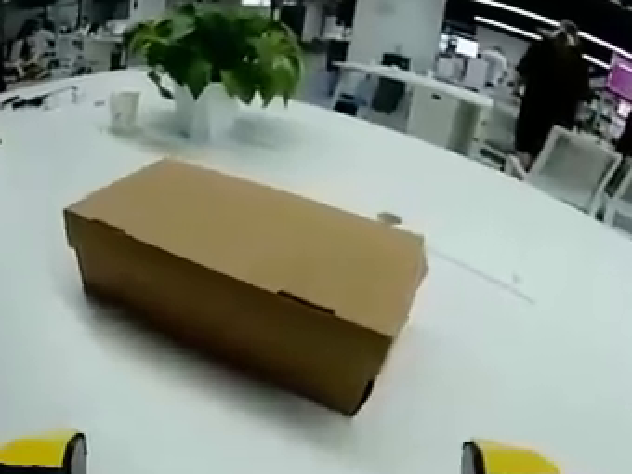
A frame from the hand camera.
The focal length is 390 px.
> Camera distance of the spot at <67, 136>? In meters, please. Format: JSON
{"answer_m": 0.728}
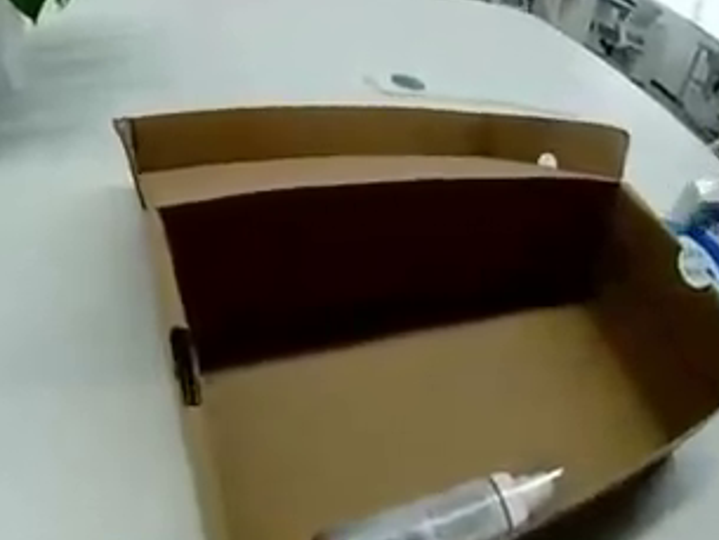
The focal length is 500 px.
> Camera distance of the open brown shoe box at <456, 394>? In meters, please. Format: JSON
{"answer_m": 0.256}
